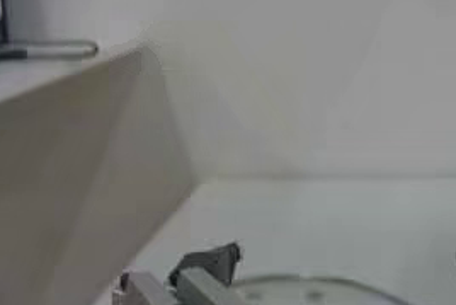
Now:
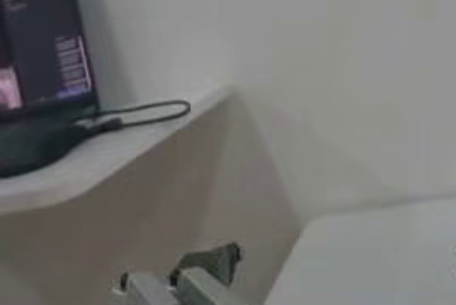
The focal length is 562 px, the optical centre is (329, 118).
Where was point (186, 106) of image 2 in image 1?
[94, 48]
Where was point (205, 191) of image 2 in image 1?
[104, 137]
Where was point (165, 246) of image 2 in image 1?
[56, 185]
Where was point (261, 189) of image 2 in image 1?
[160, 143]
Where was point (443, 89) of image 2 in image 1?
[347, 74]
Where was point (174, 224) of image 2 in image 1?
[68, 164]
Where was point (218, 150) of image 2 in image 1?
[124, 99]
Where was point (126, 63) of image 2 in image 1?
out of view
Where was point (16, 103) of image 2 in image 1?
out of view
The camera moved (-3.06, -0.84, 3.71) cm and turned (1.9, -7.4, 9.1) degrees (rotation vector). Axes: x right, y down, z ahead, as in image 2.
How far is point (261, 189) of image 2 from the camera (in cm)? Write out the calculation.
Same point in image 1: (160, 143)
Lens distortion: small
With the camera's turn undone = (160, 143) rotated by (-1.9, 7.4, -9.1) degrees = (243, 181)
Disparity in x = 243 − 261 = -18 px
Pixels from centre = 243 − 329 = -86 px
Depth = (focal length × move right − pixels from centre × move ahead) ÷ disparity = (562 × (-3.06) − (-86) × 3.71) ÷ (-18) = (-1719.72 − (-319.06)) ÷ (-18) = -1400.66 ÷ (-18) = 77.8 cm
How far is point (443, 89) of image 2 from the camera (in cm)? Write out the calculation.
Same point in image 1: (347, 74)
Lens distortion: small
With the camera's turn undone = (347, 74) rotated by (-1.9, 7.4, -9.1) degrees = (414, 84)
Disparity in x = 414 − 443 = -29 px
Pixels from centre = 414 − 329 = 85 px
Depth = (focal length × move right − pixels from centre × move ahead) ÷ disparity = (562 × (-3.06) − 85 × 3.71) ÷ (-29) = (-1719.72 − 315.35) ÷ (-29) = -2035.07 ÷ (-29) = 70.2 cm
